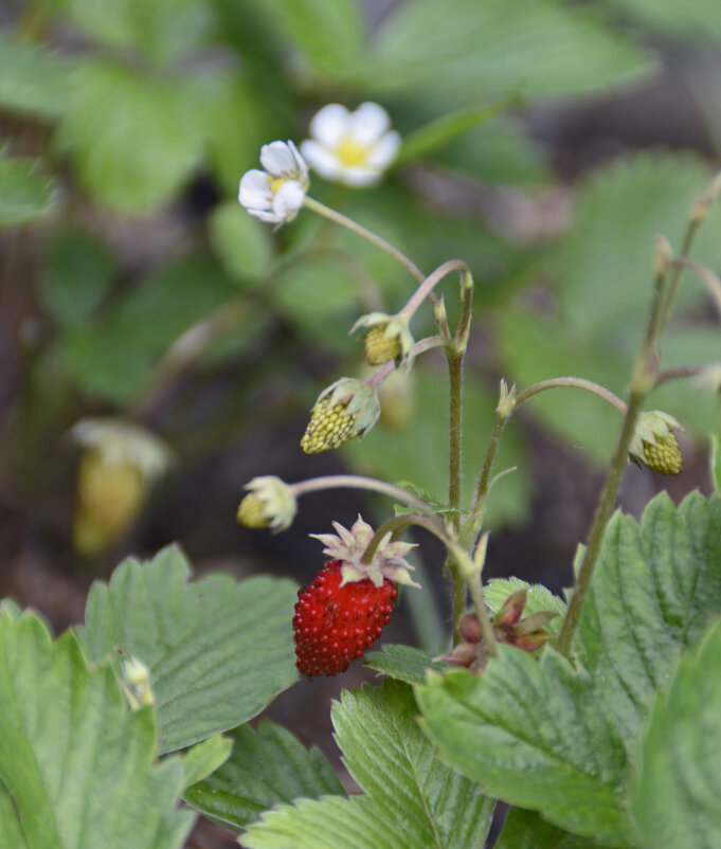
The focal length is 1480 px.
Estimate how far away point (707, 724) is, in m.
0.136
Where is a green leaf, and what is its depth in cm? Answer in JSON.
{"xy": [196, 640], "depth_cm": 16.8}
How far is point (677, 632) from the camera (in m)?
0.153
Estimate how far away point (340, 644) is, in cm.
15.3
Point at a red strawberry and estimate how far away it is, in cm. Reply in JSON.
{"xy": [339, 620], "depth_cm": 15.3}
